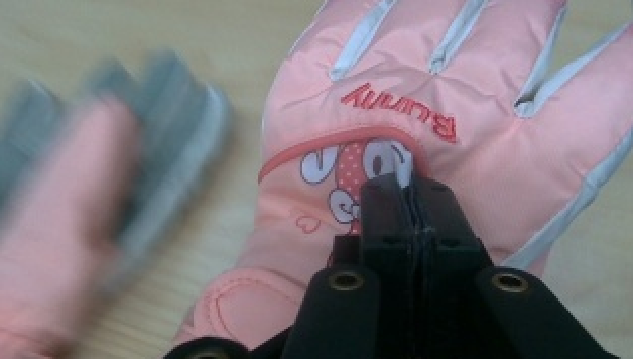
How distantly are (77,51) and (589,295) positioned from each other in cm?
33.4

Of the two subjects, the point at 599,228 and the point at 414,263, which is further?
the point at 599,228

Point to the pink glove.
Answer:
(454, 142)

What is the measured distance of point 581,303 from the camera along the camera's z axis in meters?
0.193

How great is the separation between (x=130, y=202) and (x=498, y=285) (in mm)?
176

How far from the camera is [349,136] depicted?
14.6cm

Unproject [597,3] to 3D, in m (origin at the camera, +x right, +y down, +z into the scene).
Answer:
(0.206, -0.130, 0.305)

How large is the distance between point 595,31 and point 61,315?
350 millimetres

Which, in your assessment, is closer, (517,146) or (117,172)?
(517,146)

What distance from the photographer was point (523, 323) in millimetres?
60

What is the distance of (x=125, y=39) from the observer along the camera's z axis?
1.004 ft

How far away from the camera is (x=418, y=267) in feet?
0.271

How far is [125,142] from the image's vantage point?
195mm

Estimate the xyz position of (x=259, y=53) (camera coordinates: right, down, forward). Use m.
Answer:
(-0.037, -0.082, 0.293)

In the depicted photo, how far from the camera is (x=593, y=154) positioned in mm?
123

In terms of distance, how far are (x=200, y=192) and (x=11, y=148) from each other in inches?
4.04

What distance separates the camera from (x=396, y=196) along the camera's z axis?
0.353 ft

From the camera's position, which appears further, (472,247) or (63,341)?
(63,341)
